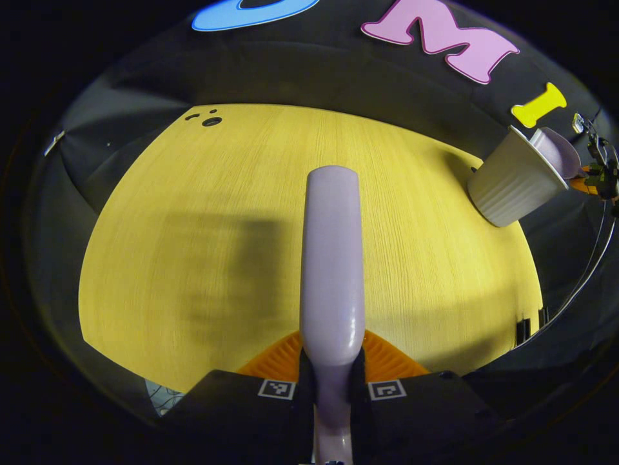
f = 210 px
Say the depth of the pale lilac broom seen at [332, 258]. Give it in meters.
About 0.12 m
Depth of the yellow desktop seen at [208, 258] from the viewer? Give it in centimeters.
About 25 cm
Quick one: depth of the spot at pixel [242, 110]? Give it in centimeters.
About 44 cm
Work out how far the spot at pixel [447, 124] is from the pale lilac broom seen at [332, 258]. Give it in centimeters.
About 64 cm
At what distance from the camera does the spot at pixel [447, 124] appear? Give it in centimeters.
About 44 cm
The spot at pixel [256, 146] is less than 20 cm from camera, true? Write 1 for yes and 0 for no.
0
